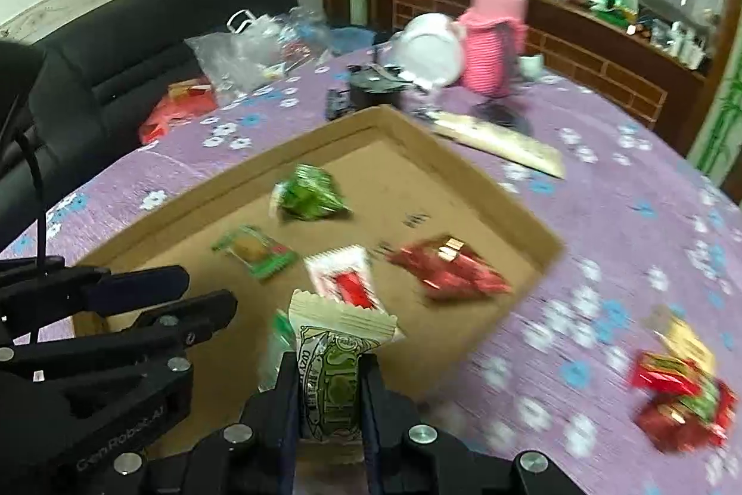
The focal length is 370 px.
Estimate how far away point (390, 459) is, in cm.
7.3
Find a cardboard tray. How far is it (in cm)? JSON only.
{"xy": [408, 189], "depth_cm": 28.9}
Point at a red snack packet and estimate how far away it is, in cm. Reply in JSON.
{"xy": [451, 270], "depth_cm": 20.4}
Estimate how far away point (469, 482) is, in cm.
6.0
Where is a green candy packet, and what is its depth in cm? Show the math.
Pixel: (309, 194)
Edge pixels: (274, 189), (341, 195)
Size in pixels = sqrt((341 - 274)^2 + (195 - 189)^2) = 67 px
True size: about 4.8 cm
Distance = focal length * true size / size in pixels = 370 * 4.8 / 67 = 26.5 cm
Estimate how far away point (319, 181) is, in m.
0.25
